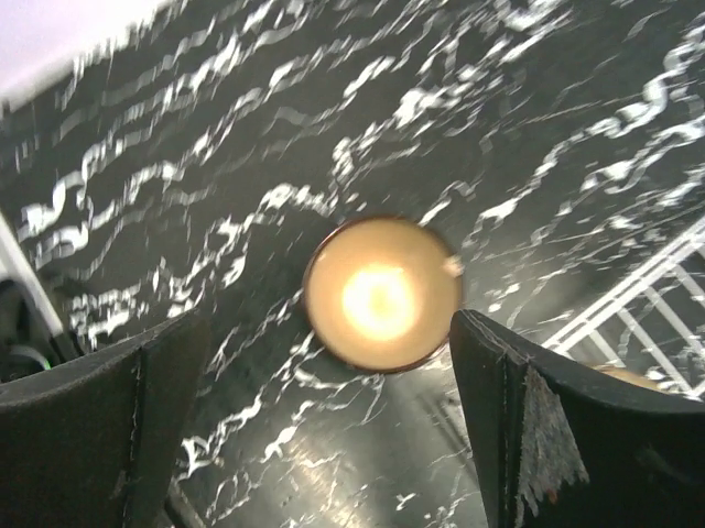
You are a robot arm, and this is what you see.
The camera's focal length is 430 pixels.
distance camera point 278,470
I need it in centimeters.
Around 33.1 cm.

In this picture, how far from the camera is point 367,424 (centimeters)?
Around 33.5 cm.

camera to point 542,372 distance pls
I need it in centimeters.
Around 8.8 cm.

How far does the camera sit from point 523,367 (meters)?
Around 0.092 m.

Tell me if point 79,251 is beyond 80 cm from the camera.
No.

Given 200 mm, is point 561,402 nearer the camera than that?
Yes.

